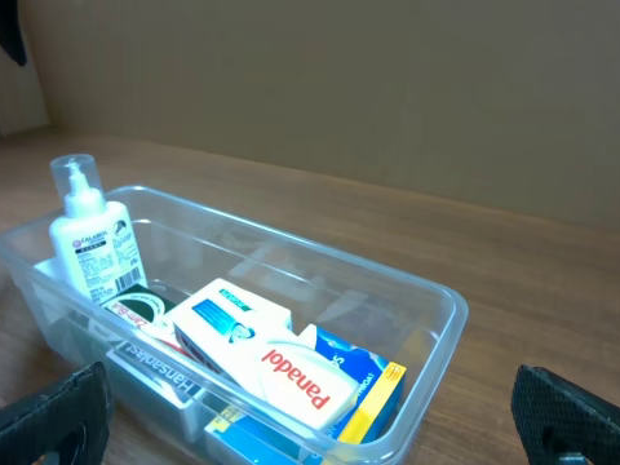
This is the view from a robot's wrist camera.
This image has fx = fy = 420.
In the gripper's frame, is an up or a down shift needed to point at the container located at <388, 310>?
Down.
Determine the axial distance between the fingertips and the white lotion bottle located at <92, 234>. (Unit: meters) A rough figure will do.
Approximately 0.22 m.
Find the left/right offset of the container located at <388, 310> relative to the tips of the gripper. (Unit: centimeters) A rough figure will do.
Right by 4 cm.
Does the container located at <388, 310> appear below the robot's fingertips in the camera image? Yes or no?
No.
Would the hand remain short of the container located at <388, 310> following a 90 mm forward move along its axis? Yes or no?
Yes.
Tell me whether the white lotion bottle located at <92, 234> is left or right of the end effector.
Left.
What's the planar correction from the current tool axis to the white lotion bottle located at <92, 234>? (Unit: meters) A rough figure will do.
Left by 0.18 m / down by 0.07 m.
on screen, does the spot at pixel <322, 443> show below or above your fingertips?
Below.
